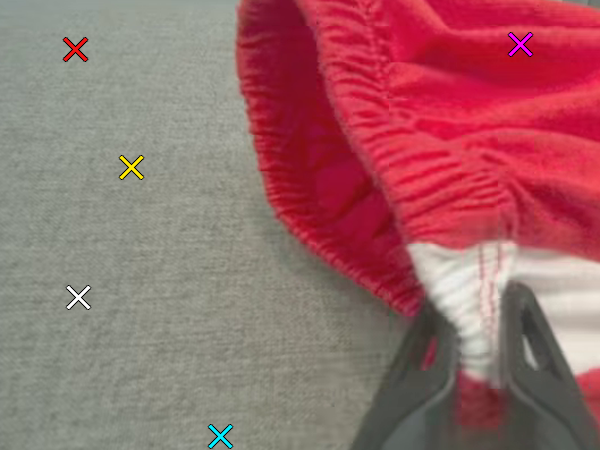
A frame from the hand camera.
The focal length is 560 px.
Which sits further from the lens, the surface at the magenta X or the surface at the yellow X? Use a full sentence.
Between the surface at the yellow X and the surface at the magenta X, the greater distance from the camera belongs to the surface at the yellow X.
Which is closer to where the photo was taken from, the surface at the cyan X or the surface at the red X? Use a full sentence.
Of the surface at the cyan X and the surface at the red X, the one in front from the camera's view is the surface at the cyan X.
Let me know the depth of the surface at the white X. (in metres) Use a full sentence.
The camera is separated from the surface at the white X by 0.15 metres.
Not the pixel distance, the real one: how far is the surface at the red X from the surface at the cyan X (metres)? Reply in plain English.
Straight-line distance, the surface at the red X to the surface at the cyan X: 0.19 metres.
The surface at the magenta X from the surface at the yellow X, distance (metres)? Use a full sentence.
The real-world distance between the surface at the magenta X and the surface at the yellow X is approximately 0.12 metres.
